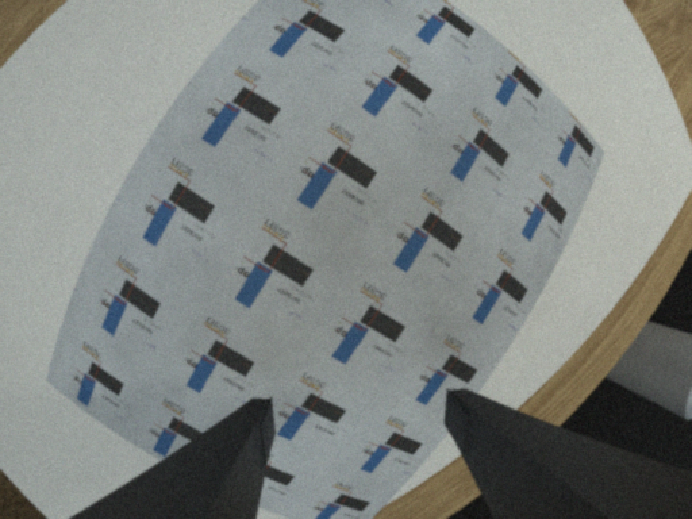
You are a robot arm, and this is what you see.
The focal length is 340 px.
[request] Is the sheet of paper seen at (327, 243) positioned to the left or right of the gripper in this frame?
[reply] left
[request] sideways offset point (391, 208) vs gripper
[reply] 17 mm to the right
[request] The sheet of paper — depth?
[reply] 149 mm
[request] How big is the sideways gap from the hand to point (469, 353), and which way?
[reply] 61 mm to the right
